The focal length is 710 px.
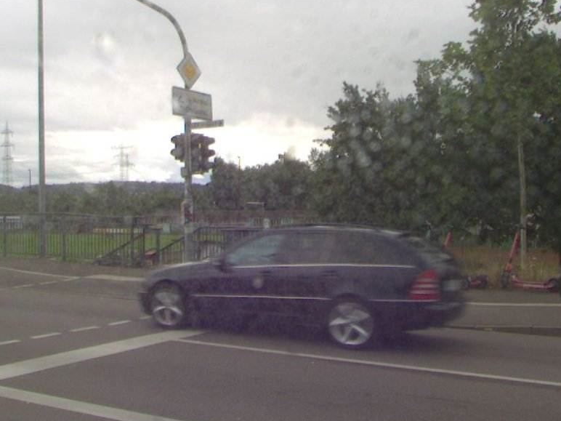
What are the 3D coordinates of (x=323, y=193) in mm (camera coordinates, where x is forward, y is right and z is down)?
(47732, 2793, -1076)

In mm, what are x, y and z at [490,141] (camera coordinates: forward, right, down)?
(38140, 10881, -3473)

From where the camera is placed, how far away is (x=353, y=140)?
4370 cm

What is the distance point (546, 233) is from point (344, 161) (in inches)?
477

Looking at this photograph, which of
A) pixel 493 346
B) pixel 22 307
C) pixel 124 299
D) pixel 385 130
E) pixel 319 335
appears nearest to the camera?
pixel 493 346

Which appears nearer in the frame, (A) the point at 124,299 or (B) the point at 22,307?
(B) the point at 22,307

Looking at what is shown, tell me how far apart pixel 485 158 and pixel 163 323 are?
30964 millimetres

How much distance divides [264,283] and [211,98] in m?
8.61

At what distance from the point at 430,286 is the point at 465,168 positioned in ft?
111

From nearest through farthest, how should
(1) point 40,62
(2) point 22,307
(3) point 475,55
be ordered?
(2) point 22,307
(3) point 475,55
(1) point 40,62

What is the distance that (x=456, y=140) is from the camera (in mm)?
46934

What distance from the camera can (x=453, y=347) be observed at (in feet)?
28.8

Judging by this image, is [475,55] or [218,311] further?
[475,55]

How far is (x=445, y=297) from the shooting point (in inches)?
316

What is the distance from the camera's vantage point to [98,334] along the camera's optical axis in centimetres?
910

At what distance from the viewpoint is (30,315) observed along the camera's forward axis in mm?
10759

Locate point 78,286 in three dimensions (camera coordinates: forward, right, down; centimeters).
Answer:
(1486, -430, 156)

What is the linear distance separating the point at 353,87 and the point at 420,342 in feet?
113

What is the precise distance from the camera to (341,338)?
9.25 m

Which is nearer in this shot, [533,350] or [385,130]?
[533,350]

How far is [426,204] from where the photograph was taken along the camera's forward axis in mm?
40353

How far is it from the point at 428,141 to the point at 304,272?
130ft

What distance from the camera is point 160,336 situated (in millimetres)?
9164
